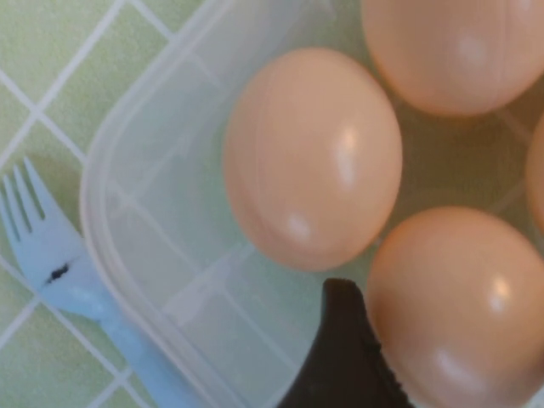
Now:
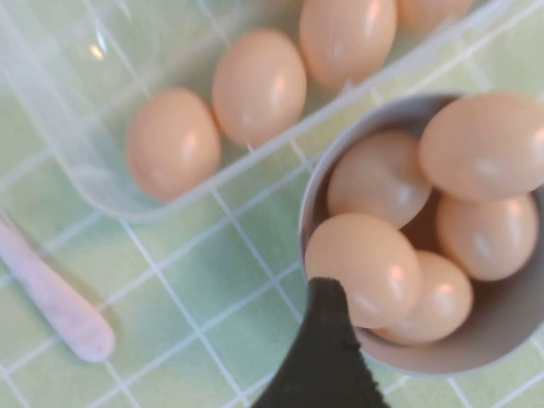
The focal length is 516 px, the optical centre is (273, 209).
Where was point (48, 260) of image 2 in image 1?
out of view
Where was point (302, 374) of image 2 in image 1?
on the gripper
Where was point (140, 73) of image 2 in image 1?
out of view
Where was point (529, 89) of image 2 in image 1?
out of view
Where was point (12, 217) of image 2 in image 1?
out of view
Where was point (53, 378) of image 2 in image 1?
out of view
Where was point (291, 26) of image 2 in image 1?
out of view
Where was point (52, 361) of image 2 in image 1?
out of view
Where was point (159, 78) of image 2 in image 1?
out of view
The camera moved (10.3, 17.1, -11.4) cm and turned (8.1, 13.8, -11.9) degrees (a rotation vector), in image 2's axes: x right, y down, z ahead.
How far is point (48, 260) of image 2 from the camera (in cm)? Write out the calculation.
Match in image 1: out of view, so can't triangulate
Depth by eye: about 26.9 cm
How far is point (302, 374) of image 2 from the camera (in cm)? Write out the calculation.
Match in image 1: it moves with the camera, so can't triangulate
Depth by eye: about 7.4 cm
